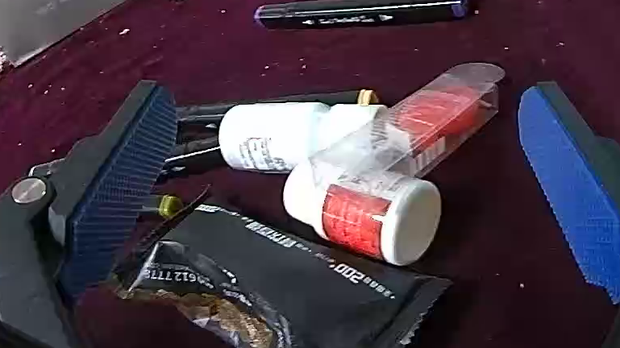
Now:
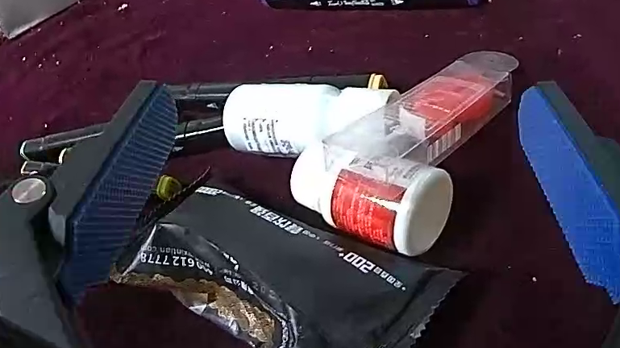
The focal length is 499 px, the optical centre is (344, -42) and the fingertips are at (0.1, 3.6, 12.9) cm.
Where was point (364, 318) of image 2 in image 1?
[354, 327]
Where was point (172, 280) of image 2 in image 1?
[175, 295]
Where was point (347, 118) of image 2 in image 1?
[335, 134]
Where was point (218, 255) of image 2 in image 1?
[216, 270]
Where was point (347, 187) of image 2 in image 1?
[336, 201]
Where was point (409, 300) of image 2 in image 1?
[399, 308]
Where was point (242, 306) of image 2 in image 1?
[242, 318]
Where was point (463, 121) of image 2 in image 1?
[447, 134]
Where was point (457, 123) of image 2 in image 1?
[441, 136]
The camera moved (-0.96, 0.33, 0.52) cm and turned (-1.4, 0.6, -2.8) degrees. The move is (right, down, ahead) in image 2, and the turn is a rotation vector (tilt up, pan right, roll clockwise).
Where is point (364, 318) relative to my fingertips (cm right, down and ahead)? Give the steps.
Same point in image 1: (354, 327)
Lens distortion: too large to triangulate
Depth ≈ 12.4 cm
Right of the camera ≈ 0.6 cm
Down from the camera ≈ 11.1 cm
Offset = (right, down, depth) - fingertips = (0.6, 11.1, 12.4) - (0.1, 3.6, 12.9) = (0.5, 7.5, -0.5) cm
Would closing now pinch that exact spot? no
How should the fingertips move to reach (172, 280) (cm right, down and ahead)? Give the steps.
Same point in image 1: (175, 295)
Lens distortion: too large to triangulate
Depth ≈ 16.1 cm
Right of the camera ≈ -6.9 cm
Down from the camera ≈ 13.0 cm
Offset = (right, down, depth) - fingertips = (-6.9, 13.0, 16.1) - (0.1, 3.6, 12.9) = (-7.0, 9.4, 3.2) cm
Would closing now pinch that exact spot? no
